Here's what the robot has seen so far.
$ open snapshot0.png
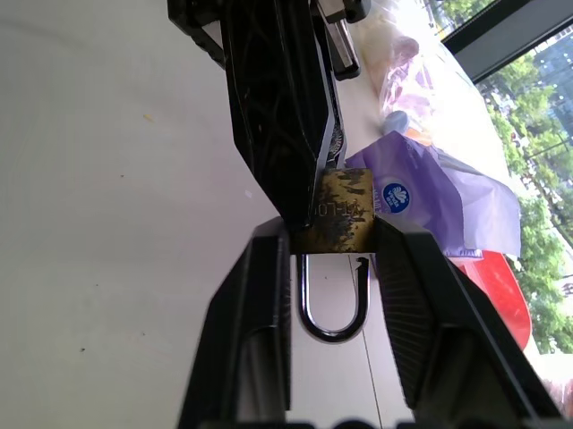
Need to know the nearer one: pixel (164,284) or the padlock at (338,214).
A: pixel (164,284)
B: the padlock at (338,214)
B
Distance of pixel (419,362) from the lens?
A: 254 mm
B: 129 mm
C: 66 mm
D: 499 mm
C
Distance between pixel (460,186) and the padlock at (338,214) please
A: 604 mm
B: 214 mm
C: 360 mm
B
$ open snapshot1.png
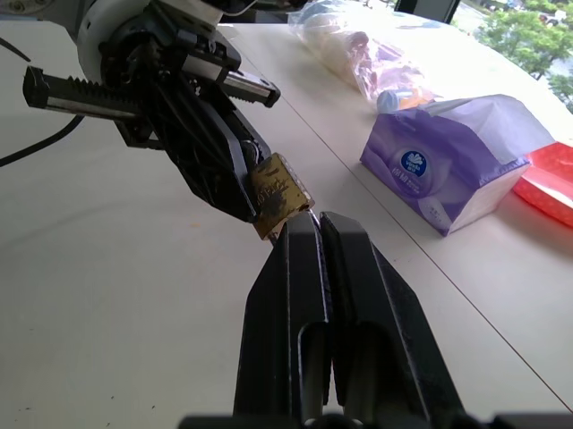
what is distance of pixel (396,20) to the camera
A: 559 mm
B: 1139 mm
A
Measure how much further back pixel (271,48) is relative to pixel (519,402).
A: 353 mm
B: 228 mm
A
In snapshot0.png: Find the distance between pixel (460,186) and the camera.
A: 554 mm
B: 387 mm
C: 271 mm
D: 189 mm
C
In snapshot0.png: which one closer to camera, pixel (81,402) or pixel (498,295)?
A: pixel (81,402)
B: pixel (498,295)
A
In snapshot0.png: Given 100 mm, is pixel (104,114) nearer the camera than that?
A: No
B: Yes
A
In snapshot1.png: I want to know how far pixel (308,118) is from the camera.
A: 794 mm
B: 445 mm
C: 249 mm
B
